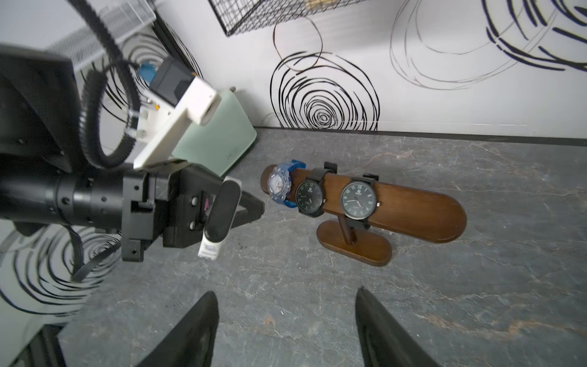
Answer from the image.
The stand at <413, 206> appears at a camera distance of 8.1 inches.
The white-strapped watch at <222, 212> has a depth from the camera of 6.2 inches.
Comparing the point at <321, 42> with the point at <307, 276>, the object at greater depth is the point at <321, 42>.
Of the point at <158, 58> and the point at <344, 188>, the one in front from the camera's view is the point at <344, 188>.
